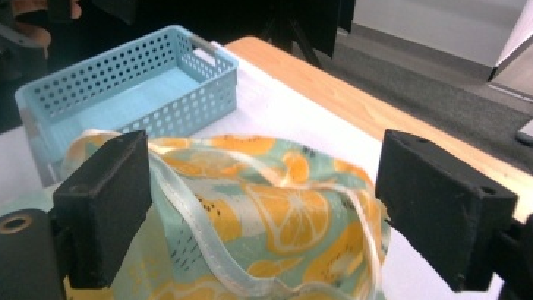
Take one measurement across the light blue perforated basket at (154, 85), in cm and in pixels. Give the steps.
Physical span: about 29.8 cm
Edges: (28, 135), (235, 60)
Span in the image = sqrt((235 - 28)^2 + (135 - 60)^2) = 220 px
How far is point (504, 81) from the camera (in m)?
1.433
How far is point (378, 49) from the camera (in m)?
1.747
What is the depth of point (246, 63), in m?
0.622
